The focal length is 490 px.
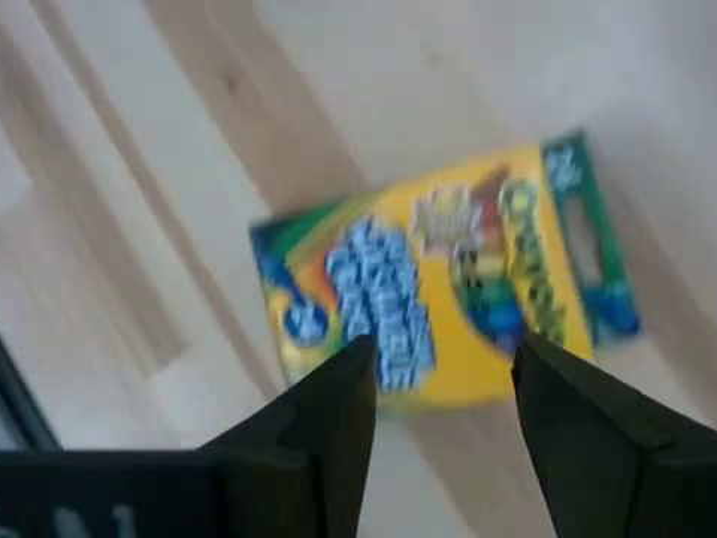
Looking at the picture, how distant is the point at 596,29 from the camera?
16.0 cm

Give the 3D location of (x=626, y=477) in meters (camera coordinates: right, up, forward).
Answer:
(0.034, -0.027, 0.058)

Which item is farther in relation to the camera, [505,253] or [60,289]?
[60,289]

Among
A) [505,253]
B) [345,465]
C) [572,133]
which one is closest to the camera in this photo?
[345,465]

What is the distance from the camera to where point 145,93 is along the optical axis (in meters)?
0.21

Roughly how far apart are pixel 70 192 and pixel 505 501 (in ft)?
0.73

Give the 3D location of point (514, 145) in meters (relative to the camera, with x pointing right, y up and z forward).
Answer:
(0.056, 0.044, 0.168)

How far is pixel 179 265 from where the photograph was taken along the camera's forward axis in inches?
8.19

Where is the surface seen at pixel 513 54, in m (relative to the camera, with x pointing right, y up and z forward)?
(0.056, 0.077, 0.169)

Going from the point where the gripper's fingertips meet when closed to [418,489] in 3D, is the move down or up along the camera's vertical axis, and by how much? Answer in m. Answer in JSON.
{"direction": "down", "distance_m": 0.063}

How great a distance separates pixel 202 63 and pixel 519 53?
128mm

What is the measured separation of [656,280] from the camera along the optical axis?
0.505 ft

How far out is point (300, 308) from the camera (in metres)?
0.16

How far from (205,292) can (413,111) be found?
0.11 metres

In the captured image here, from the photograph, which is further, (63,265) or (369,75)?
(63,265)

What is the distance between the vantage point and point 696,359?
0.15 metres

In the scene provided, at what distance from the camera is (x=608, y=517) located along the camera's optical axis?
0.207 feet

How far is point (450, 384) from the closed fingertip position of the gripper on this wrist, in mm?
40

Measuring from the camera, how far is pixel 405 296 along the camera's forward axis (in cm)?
14.8

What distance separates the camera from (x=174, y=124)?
210 mm

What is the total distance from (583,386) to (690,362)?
10.7cm

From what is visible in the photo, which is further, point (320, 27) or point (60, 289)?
point (60, 289)

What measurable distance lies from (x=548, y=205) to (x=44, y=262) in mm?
217

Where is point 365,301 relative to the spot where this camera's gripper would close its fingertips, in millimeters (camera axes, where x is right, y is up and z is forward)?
(-18, 9, 44)

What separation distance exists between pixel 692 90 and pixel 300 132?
14.0 cm

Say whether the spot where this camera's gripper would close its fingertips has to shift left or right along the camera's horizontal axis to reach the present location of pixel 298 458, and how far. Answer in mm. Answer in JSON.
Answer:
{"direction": "left", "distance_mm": 27}

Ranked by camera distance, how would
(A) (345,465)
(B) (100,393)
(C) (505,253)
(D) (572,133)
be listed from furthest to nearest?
(B) (100,393)
(D) (572,133)
(C) (505,253)
(A) (345,465)
